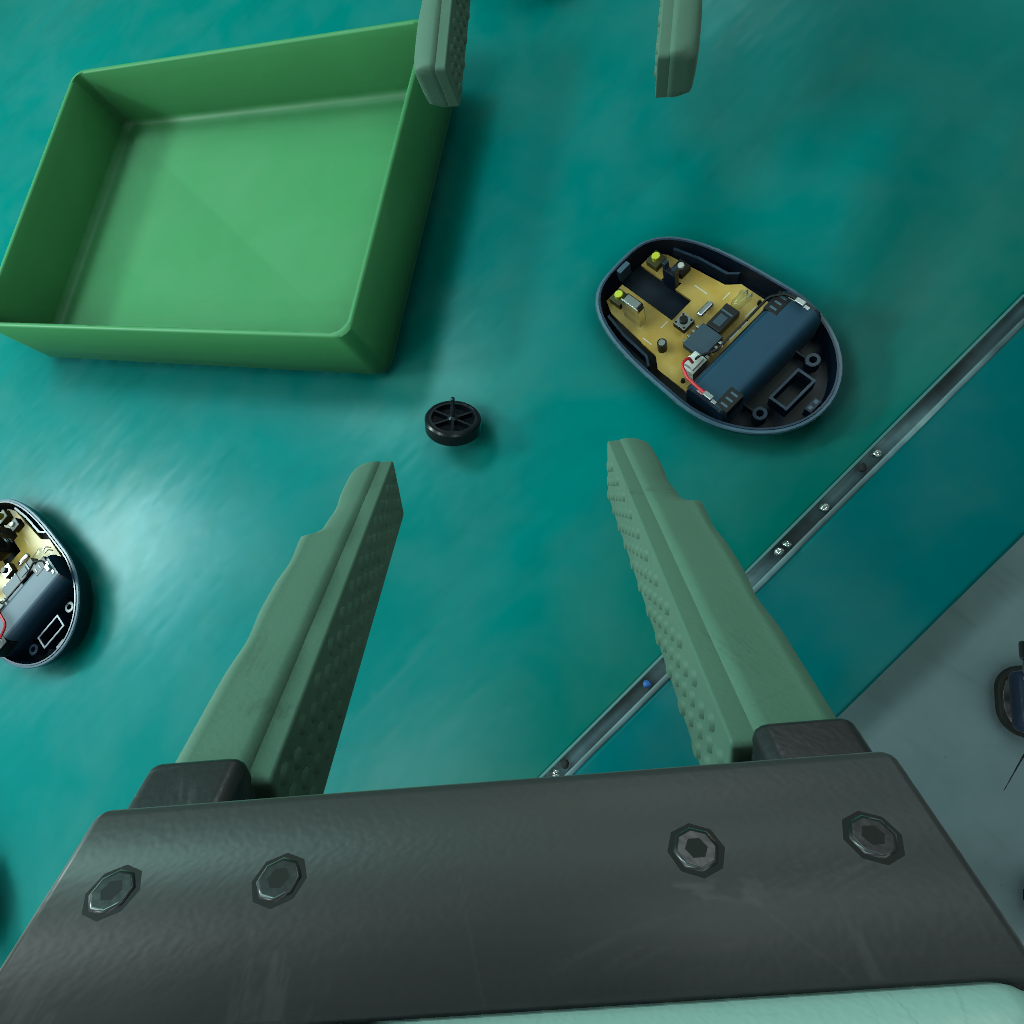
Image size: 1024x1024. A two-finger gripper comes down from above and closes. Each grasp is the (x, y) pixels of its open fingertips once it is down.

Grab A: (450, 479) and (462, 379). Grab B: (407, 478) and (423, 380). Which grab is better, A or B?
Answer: A

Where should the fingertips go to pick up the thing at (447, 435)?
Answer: [[423, 464], [493, 392]]

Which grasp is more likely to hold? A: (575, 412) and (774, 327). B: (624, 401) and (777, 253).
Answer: B

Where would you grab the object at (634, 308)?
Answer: [[639, 415], [786, 262]]

